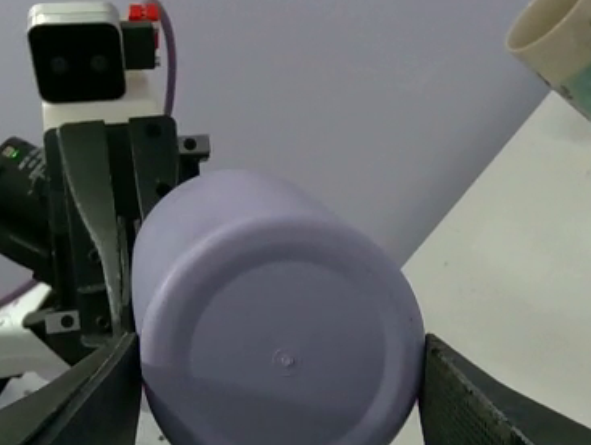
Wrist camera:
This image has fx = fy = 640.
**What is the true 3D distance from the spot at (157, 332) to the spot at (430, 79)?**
Measured in 3D, the distance from the spot at (157, 332) to the spot at (430, 79) is 732 millimeters.

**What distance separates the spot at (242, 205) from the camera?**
The range from the camera to the spot at (242, 205) is 138 millimeters.

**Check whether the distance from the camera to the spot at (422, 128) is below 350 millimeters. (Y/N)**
N

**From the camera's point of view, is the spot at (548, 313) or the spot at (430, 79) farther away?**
Out of the spot at (430, 79) and the spot at (548, 313), the one further from the camera is the spot at (430, 79).

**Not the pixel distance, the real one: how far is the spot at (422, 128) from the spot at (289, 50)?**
Going straight from the spot at (422, 128) to the spot at (289, 50) covers 195 millimeters.

